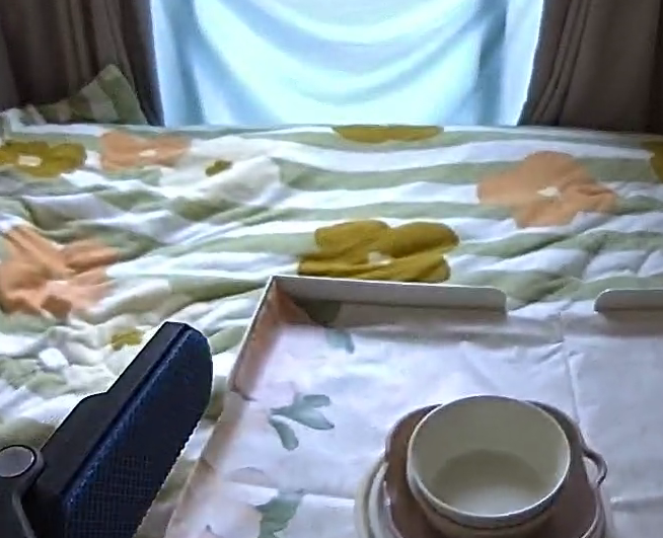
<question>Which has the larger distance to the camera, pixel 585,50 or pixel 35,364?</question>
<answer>I think pixel 585,50.</answer>
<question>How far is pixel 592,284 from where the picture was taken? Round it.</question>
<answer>Roughly 1.00 m.</answer>
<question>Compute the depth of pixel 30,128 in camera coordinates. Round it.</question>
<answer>Close to 1.45 m.</answer>
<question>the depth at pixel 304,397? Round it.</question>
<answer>Roughly 0.61 m from the viewpoint.</answer>
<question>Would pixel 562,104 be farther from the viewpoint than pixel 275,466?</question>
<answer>Yes.</answer>
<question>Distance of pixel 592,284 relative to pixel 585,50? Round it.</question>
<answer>Straight line: 0.70 m.</answer>
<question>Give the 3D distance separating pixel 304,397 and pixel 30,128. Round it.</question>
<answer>I'd say 1.22 m.</answer>
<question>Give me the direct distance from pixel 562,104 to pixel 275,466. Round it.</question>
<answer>Roughly 1.28 m in a straight line.</answer>
